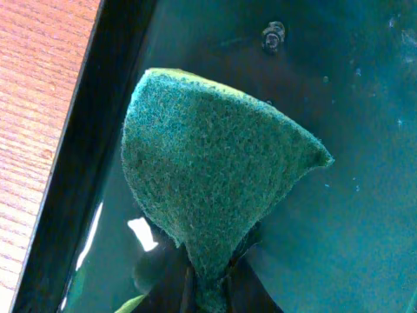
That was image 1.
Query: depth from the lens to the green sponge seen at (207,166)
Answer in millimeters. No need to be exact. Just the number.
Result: 80
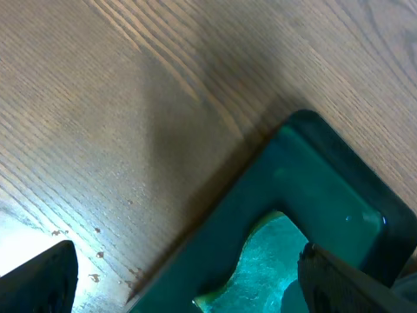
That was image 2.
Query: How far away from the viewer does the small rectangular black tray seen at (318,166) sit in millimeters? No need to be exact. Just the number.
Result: 311
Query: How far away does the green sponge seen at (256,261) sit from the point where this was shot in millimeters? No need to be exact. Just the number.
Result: 257
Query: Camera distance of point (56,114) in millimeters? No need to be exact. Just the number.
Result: 242
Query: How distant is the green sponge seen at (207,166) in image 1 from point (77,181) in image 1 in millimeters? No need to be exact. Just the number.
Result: 79
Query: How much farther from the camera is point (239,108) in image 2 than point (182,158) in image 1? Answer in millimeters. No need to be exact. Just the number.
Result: 214
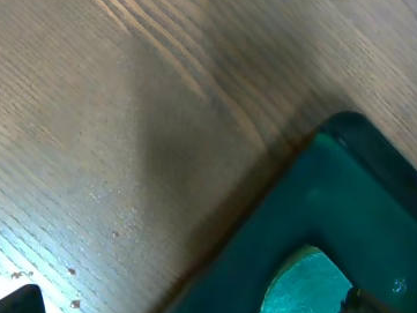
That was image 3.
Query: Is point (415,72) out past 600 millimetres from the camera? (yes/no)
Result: No.
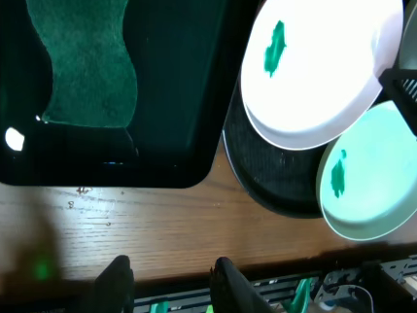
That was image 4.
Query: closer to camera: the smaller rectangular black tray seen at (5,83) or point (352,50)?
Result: smaller rectangular black tray seen at (5,83)
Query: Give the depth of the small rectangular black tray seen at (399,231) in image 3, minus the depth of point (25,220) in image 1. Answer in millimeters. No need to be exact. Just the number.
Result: 172
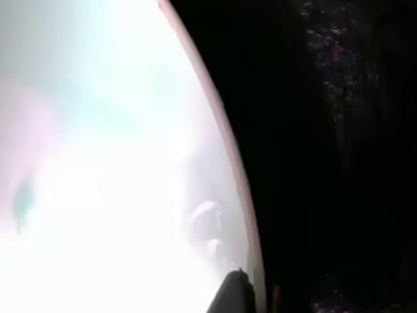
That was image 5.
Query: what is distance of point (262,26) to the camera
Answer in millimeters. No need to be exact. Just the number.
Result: 98
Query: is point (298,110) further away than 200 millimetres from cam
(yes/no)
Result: No.
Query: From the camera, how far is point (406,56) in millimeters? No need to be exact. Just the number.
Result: 89
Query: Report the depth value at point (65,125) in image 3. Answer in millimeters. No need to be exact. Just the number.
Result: 255
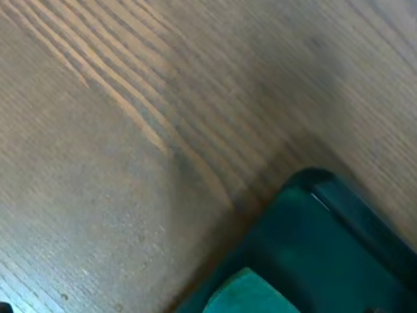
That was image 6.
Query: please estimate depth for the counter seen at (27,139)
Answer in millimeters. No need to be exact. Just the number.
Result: 284
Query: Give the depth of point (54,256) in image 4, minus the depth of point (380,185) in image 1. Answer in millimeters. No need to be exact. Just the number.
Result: 171
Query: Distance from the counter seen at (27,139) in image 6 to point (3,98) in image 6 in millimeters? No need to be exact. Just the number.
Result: 33
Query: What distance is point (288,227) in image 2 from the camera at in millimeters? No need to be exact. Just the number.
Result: 262
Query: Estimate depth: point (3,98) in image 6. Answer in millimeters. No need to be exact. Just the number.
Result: 287
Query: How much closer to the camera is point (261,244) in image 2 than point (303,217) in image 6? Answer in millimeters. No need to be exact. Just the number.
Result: 50
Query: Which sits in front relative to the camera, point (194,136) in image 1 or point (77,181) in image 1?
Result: point (194,136) in image 1
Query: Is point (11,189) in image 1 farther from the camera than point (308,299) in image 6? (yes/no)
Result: No.
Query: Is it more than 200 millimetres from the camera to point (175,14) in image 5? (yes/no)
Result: No.
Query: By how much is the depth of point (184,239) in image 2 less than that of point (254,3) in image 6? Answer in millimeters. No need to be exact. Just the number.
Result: 79
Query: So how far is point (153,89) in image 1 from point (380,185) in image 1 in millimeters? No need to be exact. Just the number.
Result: 117
